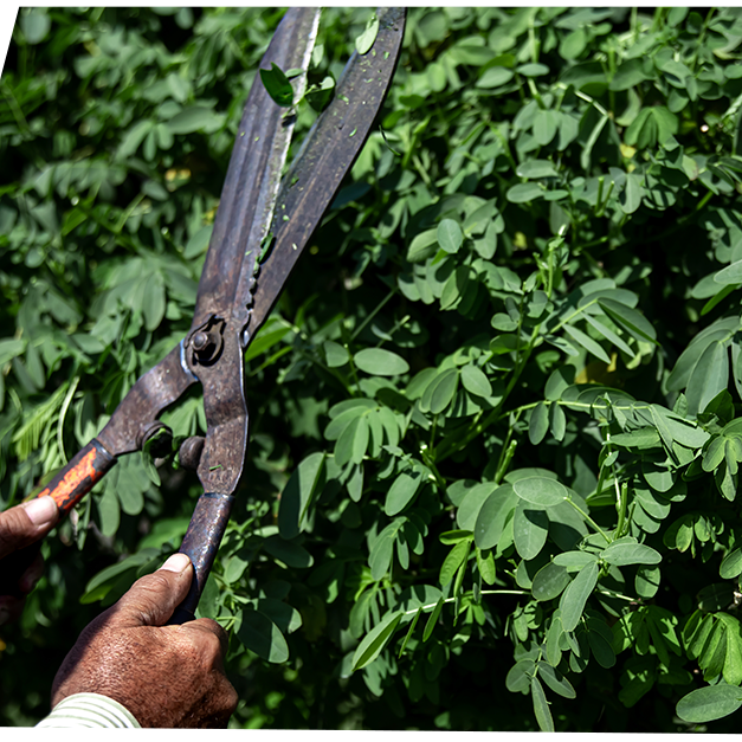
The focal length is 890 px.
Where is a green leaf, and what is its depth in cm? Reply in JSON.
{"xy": [301, 494], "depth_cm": 54.6}
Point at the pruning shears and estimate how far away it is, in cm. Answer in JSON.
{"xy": [246, 276], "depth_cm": 53.3}
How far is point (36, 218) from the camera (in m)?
0.75
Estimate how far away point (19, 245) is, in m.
0.72
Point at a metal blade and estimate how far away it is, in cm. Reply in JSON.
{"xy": [243, 256], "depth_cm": 54.0}
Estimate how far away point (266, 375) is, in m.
0.66
